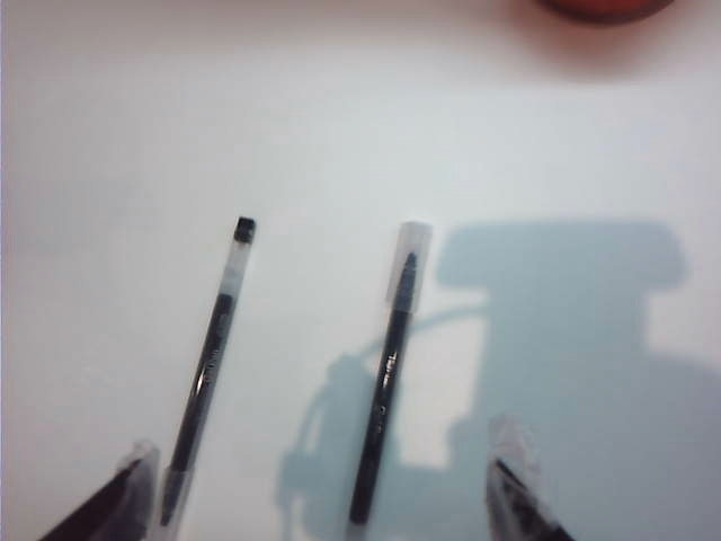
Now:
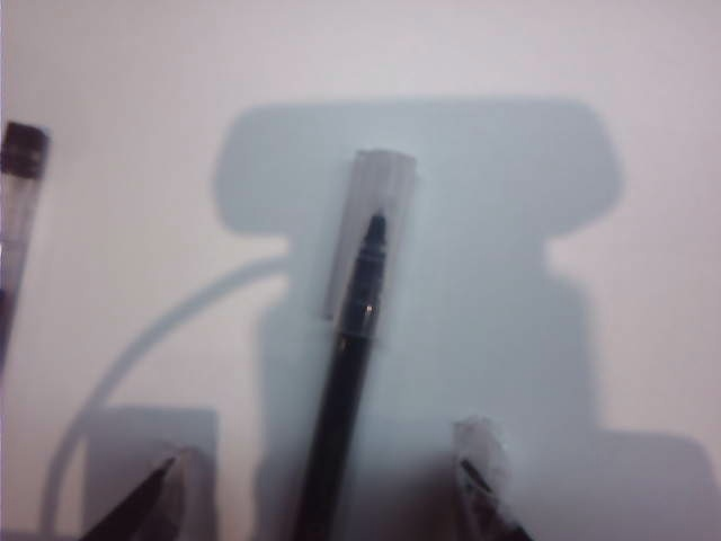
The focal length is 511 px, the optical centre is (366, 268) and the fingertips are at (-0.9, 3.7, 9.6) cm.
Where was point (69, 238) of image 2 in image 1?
[263, 271]
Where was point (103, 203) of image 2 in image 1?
[280, 253]
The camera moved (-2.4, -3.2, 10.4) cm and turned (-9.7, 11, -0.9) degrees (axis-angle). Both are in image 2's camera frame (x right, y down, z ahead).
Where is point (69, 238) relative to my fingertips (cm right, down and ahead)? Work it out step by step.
Match in image 1: (263, 271)
Lens distortion: small
Corrected for the turn = (263, 271) rotated by (9.7, -11, 0.9) degrees = (154, 178)
Disparity in x = 154 - 69 = 85 px
Pixels from centre = 154 - 366 = -212 px
Depth = (focal length * move right - pixels from centre * move ahead) / disparity = (511 * (-2.4) - (-212) * 10.4) / 85 = (-1226.4 - (-2204.8)) / 85 = 978.4 / 85 = 11.5 cm
Right of the camera = (x - centre x) * depth / focal length = (69 - 366) * 11.5 / 511 = -6.7 cm
Down from the camera = (y - centre y) * depth / focal length = (238 - 268) * 11.5 / 511 = -0.7 cm
Offset = (right, down, depth) - fingertips = (-6.7, -0.7, 11.5) - (-0.9, 3.7, 9.6) = (-5.8, -4.4, 1.9) cm
Between the fingers? no
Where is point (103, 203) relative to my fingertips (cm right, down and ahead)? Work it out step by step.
Match in image 1: (280, 253)
Lens distortion: small
Corrected for the turn = (280, 253) rotated by (9.7, -11, 0.9) degrees = (172, 159)
Disparity in x = 172 - 103 = 69 px
Pixels from centre = 172 - 366 = -194 px
Depth = (focal length * move right - pixels from centre * move ahead) / disparity = (511 * (-2.4) - (-194) * 10.4) / 69 = (-1226.4 - (-2017.6)) / 69 = 791.2 / 69 = 11.5 cm
Right of the camera = (x - centre x) * depth / focal length = (103 - 366) * 11.5 / 511 = -5.9 cm
Down from the camera = (y - centre y) * depth / focal length = (203 - 268) * 11.5 / 511 = -1.5 cm
Offset = (right, down, depth) - fingertips = (-5.9, -1.5, 11.5) - (-0.9, 3.7, 9.6) = (-5.0, -5.2, 1.9) cm
Between the fingers? no
